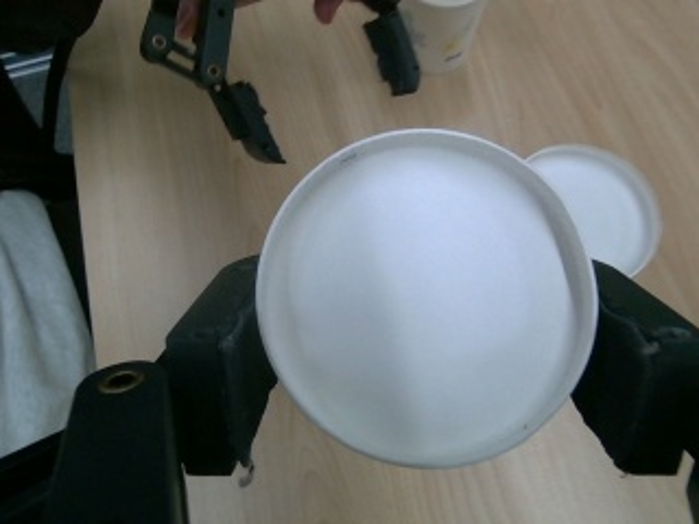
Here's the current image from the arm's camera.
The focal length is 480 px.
range delta pixel (208, 177) minus pixel (352, 158): 290 millimeters
distance from camera to the plain white cup at pixel (427, 295): 77 millimeters
pixel (654, 162) observed depth: 339 millimeters
